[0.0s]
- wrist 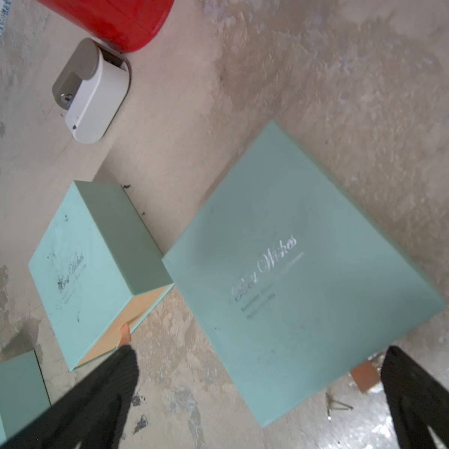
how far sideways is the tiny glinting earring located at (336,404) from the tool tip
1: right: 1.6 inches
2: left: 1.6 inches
1
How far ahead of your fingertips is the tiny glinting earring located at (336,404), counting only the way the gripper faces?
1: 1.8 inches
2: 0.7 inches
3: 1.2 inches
2
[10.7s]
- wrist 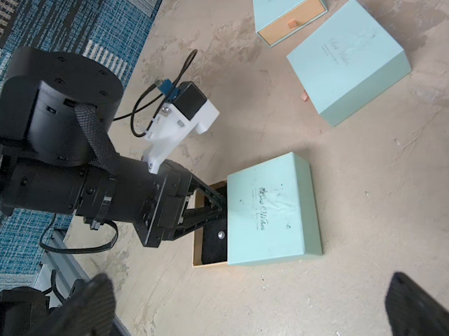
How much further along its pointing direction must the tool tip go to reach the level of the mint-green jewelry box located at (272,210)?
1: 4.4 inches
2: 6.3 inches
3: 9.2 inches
2
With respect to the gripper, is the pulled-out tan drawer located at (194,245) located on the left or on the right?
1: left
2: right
1
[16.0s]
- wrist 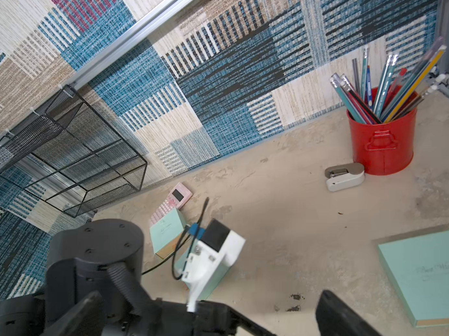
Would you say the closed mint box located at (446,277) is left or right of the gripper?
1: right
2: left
1
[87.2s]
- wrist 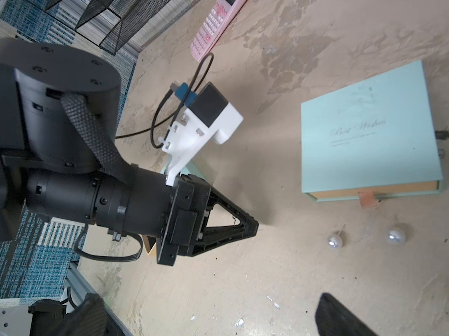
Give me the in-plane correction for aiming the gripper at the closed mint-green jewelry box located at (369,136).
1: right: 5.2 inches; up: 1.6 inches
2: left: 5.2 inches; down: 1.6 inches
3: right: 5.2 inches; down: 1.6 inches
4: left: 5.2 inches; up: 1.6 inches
1
